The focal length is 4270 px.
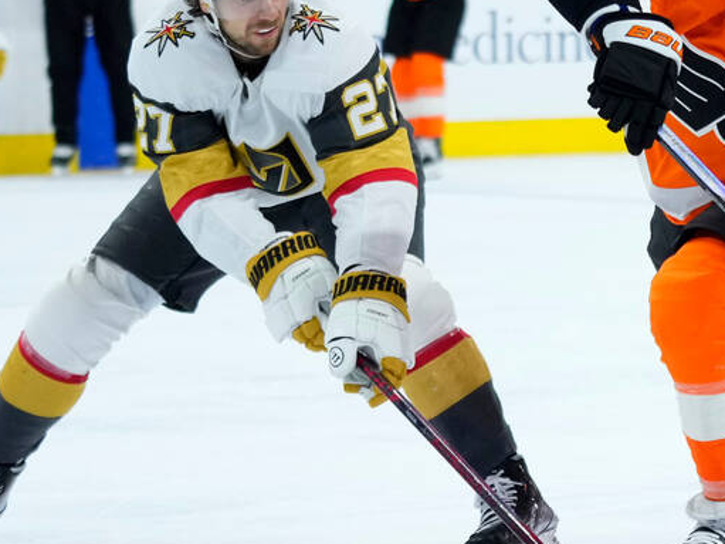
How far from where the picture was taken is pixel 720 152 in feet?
17.7

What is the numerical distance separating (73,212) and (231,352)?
5.91m

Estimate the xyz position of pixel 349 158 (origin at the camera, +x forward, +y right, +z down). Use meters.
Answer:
(5.20, -0.02, -0.14)

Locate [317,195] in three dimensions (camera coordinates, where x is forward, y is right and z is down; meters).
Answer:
(5.60, -0.06, -0.10)

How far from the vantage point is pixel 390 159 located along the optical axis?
17.0ft

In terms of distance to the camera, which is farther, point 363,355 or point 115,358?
point 115,358

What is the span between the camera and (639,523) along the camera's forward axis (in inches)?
233

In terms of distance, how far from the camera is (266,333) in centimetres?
951

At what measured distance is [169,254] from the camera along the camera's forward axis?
5.61 m

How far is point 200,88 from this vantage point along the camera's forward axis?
5220 mm

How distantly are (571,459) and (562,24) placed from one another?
12.5 metres

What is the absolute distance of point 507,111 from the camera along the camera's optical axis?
19.6 meters

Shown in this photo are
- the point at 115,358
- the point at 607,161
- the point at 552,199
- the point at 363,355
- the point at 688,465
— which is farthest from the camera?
the point at 607,161

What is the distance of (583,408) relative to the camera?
7679 millimetres

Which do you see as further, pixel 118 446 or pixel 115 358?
pixel 115 358

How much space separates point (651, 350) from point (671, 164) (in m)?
3.63

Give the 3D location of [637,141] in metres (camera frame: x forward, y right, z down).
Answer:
(5.00, 0.32, -0.15)

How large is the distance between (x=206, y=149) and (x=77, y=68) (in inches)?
492

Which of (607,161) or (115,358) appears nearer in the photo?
(115,358)

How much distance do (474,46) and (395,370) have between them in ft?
47.3

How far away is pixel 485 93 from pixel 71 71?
246 centimetres

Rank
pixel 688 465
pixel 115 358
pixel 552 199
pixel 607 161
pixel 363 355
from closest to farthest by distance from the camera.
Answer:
pixel 363 355 → pixel 688 465 → pixel 115 358 → pixel 552 199 → pixel 607 161

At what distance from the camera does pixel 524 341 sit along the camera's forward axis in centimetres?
925
